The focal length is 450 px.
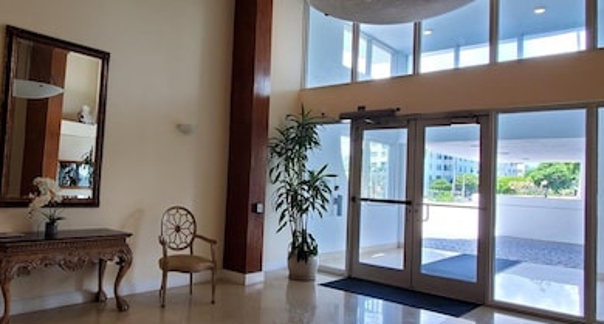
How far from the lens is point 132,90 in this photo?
16.0 feet

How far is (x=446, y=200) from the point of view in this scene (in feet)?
18.1

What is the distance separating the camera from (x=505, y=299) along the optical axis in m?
5.07

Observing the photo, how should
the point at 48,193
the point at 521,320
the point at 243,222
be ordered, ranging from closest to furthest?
1. the point at 48,193
2. the point at 521,320
3. the point at 243,222

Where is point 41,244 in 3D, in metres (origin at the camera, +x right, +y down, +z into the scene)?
(-2.23, 0.70, 3.76)

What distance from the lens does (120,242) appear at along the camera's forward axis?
4.33m

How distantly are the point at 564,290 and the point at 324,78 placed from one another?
4077mm

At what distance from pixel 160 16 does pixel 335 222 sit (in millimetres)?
3748

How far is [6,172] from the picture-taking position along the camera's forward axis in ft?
12.8

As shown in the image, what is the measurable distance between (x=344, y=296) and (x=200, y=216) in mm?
2027

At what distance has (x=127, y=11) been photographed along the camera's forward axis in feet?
15.8

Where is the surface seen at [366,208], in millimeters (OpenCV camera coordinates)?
(881, 637, 6267)

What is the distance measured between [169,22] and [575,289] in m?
5.33

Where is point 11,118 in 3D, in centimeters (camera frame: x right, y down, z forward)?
(-263, -39, 392)

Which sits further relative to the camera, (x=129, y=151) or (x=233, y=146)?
(x=233, y=146)

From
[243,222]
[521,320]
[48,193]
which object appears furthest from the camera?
[243,222]

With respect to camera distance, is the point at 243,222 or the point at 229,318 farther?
the point at 243,222

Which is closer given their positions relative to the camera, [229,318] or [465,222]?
[229,318]

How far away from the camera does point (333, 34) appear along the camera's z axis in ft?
22.4

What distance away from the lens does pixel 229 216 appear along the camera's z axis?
5920mm

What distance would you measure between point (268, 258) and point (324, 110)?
229 centimetres

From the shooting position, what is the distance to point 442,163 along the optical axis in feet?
18.4

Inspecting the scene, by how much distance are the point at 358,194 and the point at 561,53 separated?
9.73ft
